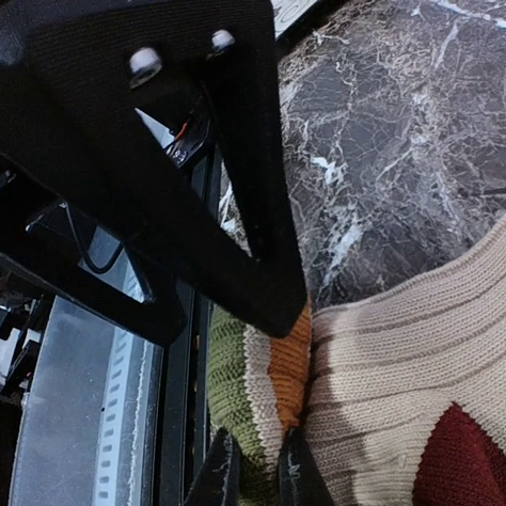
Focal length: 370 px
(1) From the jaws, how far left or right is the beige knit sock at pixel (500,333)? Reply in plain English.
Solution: I'd say 5.9cm right.
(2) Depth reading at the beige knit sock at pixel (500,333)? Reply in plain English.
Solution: The depth is 7.6cm.
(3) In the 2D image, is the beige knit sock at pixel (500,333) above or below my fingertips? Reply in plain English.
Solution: In the 2D image, the beige knit sock at pixel (500,333) is above the fingertips.
